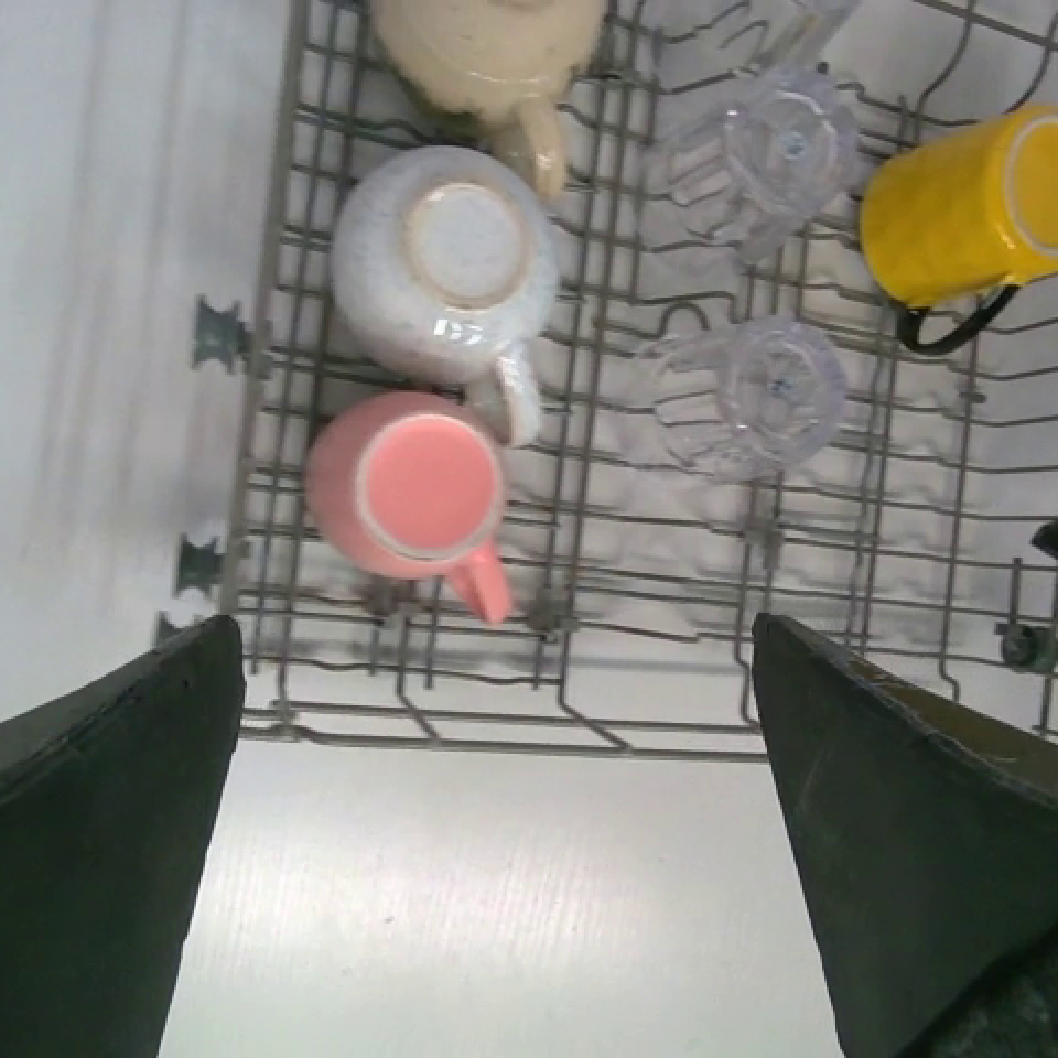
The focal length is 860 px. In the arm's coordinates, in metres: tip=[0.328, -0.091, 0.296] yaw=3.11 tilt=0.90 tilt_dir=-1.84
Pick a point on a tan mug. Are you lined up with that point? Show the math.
Tan mug: pixel (490, 60)
Going straight down, the gripper lands at: (337, 564)
Gap right in the image ≈ 0.059 m
Gap up in the image ≈ 0.219 m
Image right, in the arm's axes = (cos(yaw), sin(yaw)) = (cos(3.11), sin(3.11)) = (-1.000, 0.032)
Image up, in the arm's axes = (-sin(yaw), cos(yaw)) = (-0.032, -1.000)
Move = gap right * image right + gap up * image up = 0.059 * (-1.000, 0.032) + 0.219 * (-0.032, -1.000) = (-0.066, -0.217) m
Goal = tip + move = (0.328, -0.091) + (-0.066, -0.217) = (0.262, -0.308) m
Length of the move = sqrt((-0.066)^2 + (-0.217)^2) = 0.227 m
Lined up (within 0.02 m)? 0.227 >= 0.02, so no
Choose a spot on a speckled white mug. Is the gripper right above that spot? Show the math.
Speckled white mug: pixel (446, 276)
Going straight down, the gripper lands at: (337, 564)
Gap right in the image ≈ 0.033 m
Gap up in the image ≈ 0.117 m
Image right, in the arm's axes = (cos(yaw), sin(yaw)) = (cos(3.11), sin(3.11)) = (-1.000, 0.032)
Image up, in the arm's axes = (-sin(yaw), cos(yaw)) = (-0.032, -1.000)
Move = gap right * image right + gap up * image up = 0.033 * (-1.000, 0.032) + 0.117 * (-0.032, -1.000) = (-0.037, -0.116) m
Goal = tip + move = (0.328, -0.091) + (-0.037, -0.116) = (0.291, -0.207) m
Length of the move = sqrt((-0.037)^2 + (-0.116)^2) = 0.122 m
Lined up (within 0.02 m)? 0.122 >= 0.02, so no
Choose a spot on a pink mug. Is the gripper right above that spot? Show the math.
Pink mug: pixel (406, 486)
Going straight down, the gripper lands at: (337, 564)
Gap right in the image ≈ 0.016 m
Gap up in the image ≈ 0.035 m
Image right, in the arm's axes = (cos(yaw), sin(yaw)) = (cos(3.11), sin(3.11)) = (-1.000, 0.032)
Image up, in the arm's axes = (-sin(yaw), cos(yaw)) = (-0.032, -1.000)
Move = gap right * image right + gap up * image up = 0.016 * (-1.000, 0.032) + 0.035 * (-0.032, -1.000) = (-0.017, -0.034) m
Goal = tip + move = (0.328, -0.091) + (-0.017, -0.034) = (0.311, -0.125) m
Length of the move = sqrt((-0.017)^2 + (-0.034)^2) = 0.038 m
Lined up (within 0.02 m)? 0.038 >= 0.02, so no
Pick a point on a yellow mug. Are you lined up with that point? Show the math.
Yellow mug: pixel (990, 208)
Going straight down, the gripper lands at: (337, 564)
Gap right in the image ≈ 0.304 m
Gap up in the image ≈ 0.172 m
Image right, in the arm's axes = (cos(yaw), sin(yaw)) = (cos(3.11), sin(3.11)) = (-1.000, 0.032)
Image up, in the arm's axes = (-sin(yaw), cos(yaw)) = (-0.032, -1.000)
Move = gap right * image right + gap up * image up = 0.304 * (-1.000, 0.032) + 0.172 * (-0.032, -1.000) = (-0.310, -0.162) m
Goal = tip + move = (0.328, -0.091) + (-0.310, -0.162) = (0.018, -0.253) m
Length of the move = sqrt((-0.310)^2 + (-0.162)^2) = 0.350 m
Lined up (within 0.02 m)? 0.350 >= 0.02, so no
